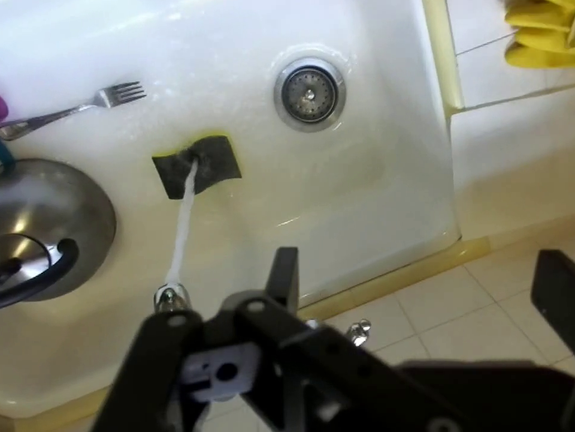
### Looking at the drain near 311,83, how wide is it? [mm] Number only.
109

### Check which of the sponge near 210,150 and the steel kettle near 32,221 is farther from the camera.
sponge

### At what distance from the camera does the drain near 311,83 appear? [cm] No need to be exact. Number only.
67

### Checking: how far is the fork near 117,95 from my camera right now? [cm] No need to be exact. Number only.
61

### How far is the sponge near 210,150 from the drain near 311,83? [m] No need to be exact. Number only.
0.18

